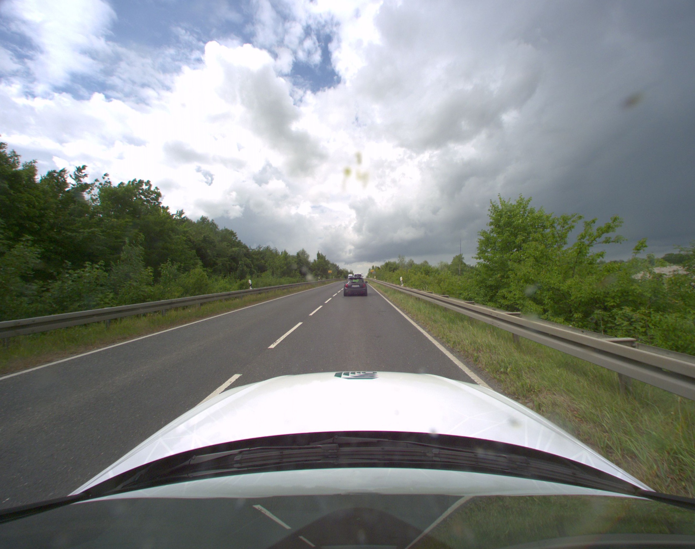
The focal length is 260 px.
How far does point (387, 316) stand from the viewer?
941 centimetres

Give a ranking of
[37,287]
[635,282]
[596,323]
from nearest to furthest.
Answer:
1. [596,323]
2. [635,282]
3. [37,287]

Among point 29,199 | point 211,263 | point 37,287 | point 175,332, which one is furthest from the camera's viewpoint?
point 211,263

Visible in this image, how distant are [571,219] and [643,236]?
1.39 meters

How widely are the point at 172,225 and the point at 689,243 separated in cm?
3203

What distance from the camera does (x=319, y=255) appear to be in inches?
3133

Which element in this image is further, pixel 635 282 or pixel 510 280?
pixel 510 280

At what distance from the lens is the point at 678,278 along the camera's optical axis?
15.1 ft

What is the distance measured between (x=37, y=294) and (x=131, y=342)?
498 centimetres

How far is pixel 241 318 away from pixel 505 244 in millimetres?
10396

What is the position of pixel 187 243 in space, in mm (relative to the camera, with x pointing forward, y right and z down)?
(29013, -18356, -3233)

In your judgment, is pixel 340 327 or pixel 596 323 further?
pixel 340 327

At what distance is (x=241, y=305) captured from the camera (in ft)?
42.8

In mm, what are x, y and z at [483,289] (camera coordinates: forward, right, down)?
(9939, 5022, 639)

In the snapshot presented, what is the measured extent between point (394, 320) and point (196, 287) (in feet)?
35.8

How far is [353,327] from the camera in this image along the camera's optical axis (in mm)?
7480

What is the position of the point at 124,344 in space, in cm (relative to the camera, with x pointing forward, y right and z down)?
(595, -521, 162)

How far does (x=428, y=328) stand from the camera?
23.0ft

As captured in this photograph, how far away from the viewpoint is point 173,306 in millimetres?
9095

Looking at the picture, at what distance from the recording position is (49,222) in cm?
1277

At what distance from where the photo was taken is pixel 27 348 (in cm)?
526

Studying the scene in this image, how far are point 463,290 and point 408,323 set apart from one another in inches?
166

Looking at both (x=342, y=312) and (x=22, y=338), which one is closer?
(x=22, y=338)
